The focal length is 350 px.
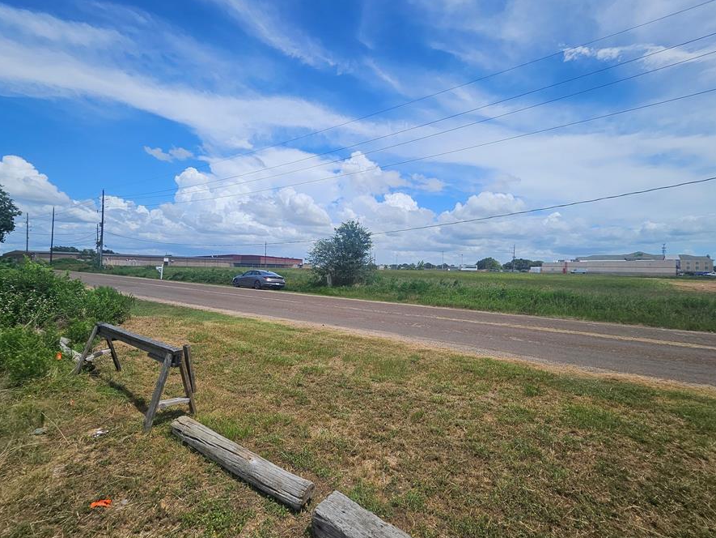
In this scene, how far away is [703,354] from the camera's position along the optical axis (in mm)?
8239

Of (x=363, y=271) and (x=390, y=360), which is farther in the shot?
(x=363, y=271)

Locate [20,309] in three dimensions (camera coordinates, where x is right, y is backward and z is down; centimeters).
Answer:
(-699, -733, 87)

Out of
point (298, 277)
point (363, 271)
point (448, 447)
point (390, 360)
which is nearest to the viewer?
point (448, 447)

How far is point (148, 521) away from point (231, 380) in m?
2.92

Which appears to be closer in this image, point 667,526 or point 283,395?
point 667,526

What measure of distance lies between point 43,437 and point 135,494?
5.42 ft

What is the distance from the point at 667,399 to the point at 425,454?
385cm

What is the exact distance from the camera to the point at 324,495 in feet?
9.58

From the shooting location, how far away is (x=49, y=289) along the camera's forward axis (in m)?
8.30

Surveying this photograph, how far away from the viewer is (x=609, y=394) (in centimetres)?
495

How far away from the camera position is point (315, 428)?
157 inches

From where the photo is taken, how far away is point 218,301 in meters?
16.6

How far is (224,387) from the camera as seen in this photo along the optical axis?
17.1 feet

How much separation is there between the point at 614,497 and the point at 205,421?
404 centimetres

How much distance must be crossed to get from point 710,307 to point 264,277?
24475 millimetres

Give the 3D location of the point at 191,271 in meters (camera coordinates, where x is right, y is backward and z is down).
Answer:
(-18.92, -40.16, 0.37)

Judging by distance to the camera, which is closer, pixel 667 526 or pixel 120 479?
pixel 667 526

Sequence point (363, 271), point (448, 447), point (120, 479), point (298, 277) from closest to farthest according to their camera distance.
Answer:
1. point (120, 479)
2. point (448, 447)
3. point (363, 271)
4. point (298, 277)

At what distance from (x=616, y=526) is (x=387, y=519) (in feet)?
5.54

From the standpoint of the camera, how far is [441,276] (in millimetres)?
45923

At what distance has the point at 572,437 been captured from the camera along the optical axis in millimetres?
3770

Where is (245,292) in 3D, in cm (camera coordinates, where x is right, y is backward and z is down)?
(-714, -2246, 159)
